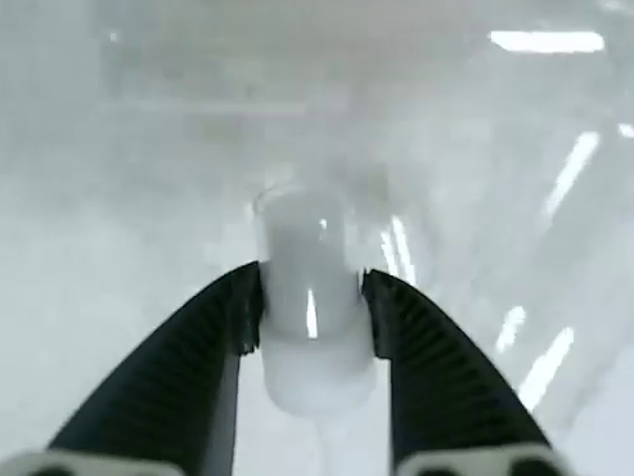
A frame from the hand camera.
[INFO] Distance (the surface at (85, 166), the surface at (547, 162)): 12.3 centimeters.
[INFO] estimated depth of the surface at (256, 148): 14.5 centimeters.
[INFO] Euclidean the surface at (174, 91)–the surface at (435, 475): 10.0 centimeters.
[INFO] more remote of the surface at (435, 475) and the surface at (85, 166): The surface at (85, 166).
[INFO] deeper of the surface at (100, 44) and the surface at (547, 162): The surface at (547, 162).
